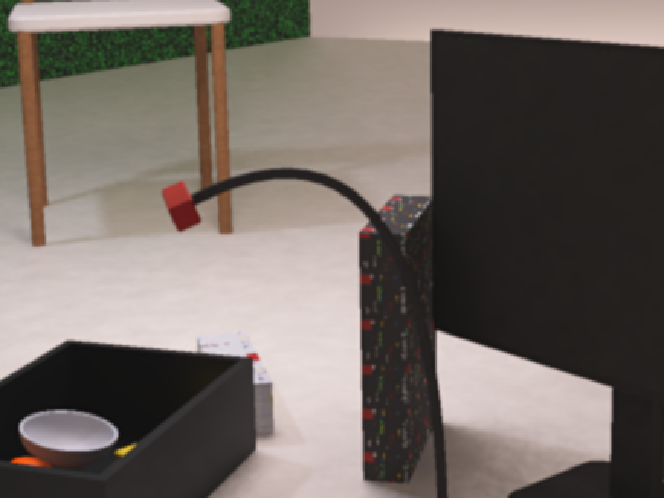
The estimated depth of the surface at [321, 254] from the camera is 2.63 m.
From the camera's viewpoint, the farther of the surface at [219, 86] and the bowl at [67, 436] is the surface at [219, 86].
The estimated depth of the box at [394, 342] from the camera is 1.56 m.
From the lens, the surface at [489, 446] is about 1.70 m away.
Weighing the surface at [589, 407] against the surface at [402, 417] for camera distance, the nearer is the surface at [402, 417].
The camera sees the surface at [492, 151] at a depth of 1.56 m.
